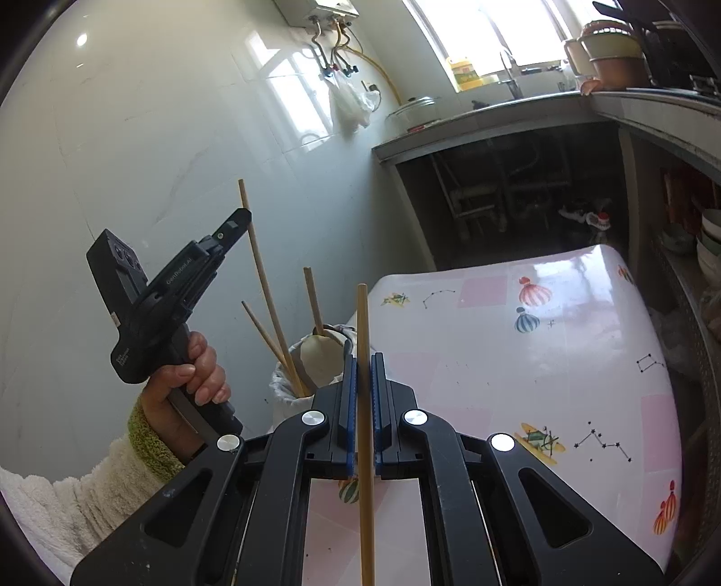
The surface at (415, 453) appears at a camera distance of 2.7 inches.
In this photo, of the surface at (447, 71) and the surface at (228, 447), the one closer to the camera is the surface at (228, 447).
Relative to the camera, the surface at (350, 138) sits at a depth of 38.8 inches.
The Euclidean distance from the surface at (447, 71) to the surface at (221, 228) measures 62.1 inches.
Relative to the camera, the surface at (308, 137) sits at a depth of 32.3 inches.
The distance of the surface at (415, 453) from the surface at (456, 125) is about 43.3 inches.
